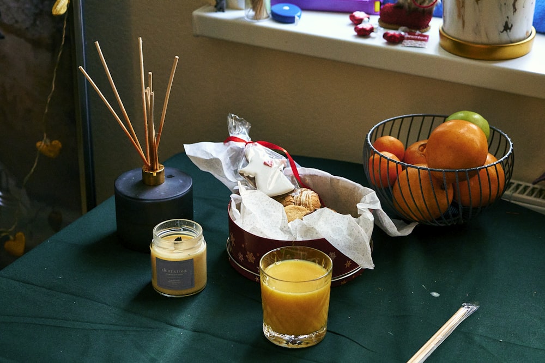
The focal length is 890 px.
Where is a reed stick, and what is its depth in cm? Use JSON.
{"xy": [145, 109], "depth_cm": 128.5}
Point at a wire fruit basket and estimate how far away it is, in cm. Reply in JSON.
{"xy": [434, 183], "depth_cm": 131.8}
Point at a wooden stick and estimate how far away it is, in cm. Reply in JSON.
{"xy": [143, 99], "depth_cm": 126.2}
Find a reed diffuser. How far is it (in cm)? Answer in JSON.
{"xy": [147, 179], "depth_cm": 131.3}
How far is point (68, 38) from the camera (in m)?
1.702
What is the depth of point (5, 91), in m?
1.694
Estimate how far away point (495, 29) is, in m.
1.455
